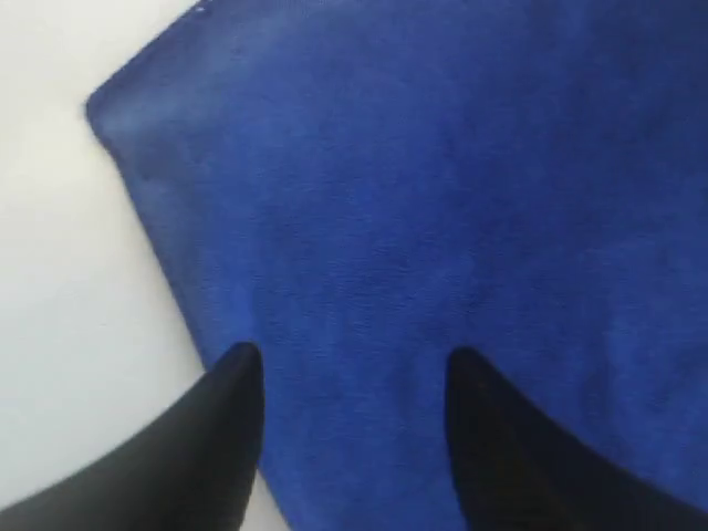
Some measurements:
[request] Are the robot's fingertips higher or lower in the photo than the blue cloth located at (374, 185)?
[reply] lower
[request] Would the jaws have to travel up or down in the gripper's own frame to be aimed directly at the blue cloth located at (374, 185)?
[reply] up
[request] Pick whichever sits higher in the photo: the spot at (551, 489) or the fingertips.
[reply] the fingertips
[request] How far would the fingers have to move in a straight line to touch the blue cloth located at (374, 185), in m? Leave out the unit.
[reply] 0.082
